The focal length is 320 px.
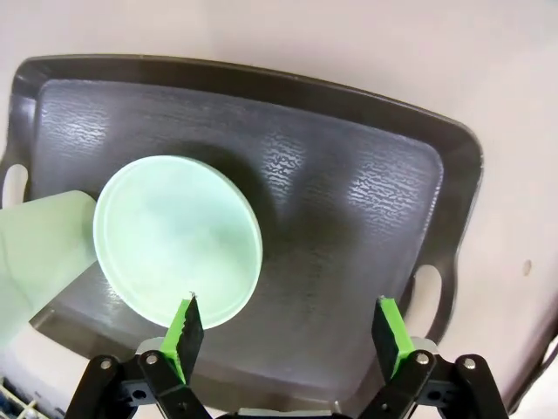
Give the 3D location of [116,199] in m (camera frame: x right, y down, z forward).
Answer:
(-0.111, -0.012, 0.196)

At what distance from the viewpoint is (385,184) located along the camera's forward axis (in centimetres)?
21.1

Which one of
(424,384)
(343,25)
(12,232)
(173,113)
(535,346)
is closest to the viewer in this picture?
(424,384)

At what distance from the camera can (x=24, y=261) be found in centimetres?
14.2

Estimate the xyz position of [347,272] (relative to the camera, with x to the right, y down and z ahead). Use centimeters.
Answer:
(5.1, 4.2, 23.1)

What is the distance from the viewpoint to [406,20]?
7.05 inches

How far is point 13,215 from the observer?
148 mm

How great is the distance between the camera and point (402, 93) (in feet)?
0.640

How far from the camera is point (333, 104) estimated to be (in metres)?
0.189

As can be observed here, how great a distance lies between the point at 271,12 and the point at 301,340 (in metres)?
0.255

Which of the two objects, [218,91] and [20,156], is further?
[20,156]

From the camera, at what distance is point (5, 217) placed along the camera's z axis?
140mm

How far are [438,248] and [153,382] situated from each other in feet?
0.651

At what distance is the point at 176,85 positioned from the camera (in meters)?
0.204

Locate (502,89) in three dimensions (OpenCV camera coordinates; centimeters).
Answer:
(16.8, -9.5, 18.3)

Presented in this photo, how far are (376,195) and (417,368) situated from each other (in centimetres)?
14.5

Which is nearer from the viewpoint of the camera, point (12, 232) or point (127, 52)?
point (12, 232)

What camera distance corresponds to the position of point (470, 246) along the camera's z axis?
8.65 inches

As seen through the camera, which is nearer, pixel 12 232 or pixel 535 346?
pixel 12 232

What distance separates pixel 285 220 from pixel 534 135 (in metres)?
0.214

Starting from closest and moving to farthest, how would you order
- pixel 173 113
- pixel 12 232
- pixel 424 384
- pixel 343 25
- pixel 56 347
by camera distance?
pixel 424 384
pixel 12 232
pixel 343 25
pixel 173 113
pixel 56 347

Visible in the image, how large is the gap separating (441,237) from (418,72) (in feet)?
0.386

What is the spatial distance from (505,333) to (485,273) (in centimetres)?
8.2
